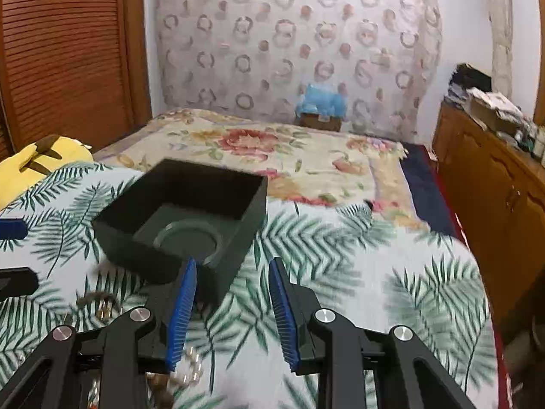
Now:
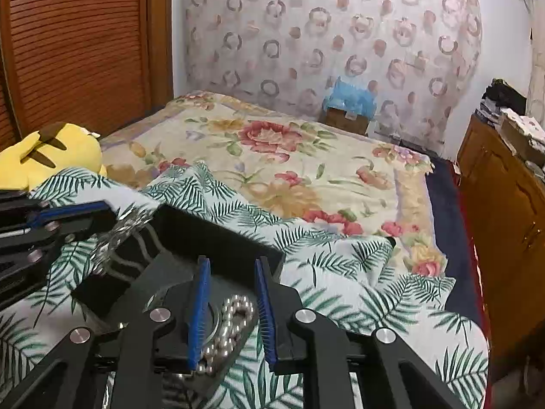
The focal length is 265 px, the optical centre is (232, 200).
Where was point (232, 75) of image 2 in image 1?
[207, 92]
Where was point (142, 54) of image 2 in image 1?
[123, 75]
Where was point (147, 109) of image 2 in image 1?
[131, 128]
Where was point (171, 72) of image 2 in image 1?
[148, 95]
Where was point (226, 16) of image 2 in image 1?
[198, 37]
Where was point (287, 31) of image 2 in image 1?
[256, 45]
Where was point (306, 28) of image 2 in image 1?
[273, 40]
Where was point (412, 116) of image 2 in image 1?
[382, 112]
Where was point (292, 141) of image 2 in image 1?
[269, 143]
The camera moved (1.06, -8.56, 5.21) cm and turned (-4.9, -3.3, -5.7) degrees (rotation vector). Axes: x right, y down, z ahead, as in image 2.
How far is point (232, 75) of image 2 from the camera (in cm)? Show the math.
Match in image 1: (207, 92)
Lens distortion: too large to triangulate
Depth by eye ~ 198.7 cm
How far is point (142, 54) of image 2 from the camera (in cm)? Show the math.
Match in image 1: (123, 75)
Lens distortion: too large to triangulate
Depth by eye ~ 110.4 cm
